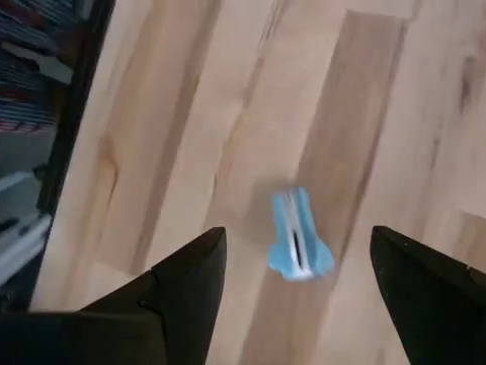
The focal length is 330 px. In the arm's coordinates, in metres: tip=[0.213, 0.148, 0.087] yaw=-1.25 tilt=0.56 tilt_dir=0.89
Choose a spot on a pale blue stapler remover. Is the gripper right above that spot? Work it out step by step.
Pale blue stapler remover: at (297, 238)
Going straight down, the gripper lands at: (342, 227)
Error right in the picture ≈ -0.025 m
Error up in the picture ≈ -0.006 m
Picture right, in the arm's axes = (cos(yaw), sin(yaw)) = (cos(-1.25), sin(-1.25)) = (0.315, -0.949)
Picture up, in the arm's axes = (-sin(yaw), cos(yaw)) = (0.949, 0.315)
Move = error right × picture right + error up × picture up = -0.025 × (0.315, -0.949) + (-0.006) × (0.949, 0.315) = (-0.014, 0.022) m
Goal = tip + move = (0.213, 0.148) + (-0.014, 0.022) = (0.199, 0.170) m
Distance to move = √((-0.014)² + 0.022²) = 0.026 m
Lined up (within 0.02 m)? 0.026 ≥ 0.02, so no
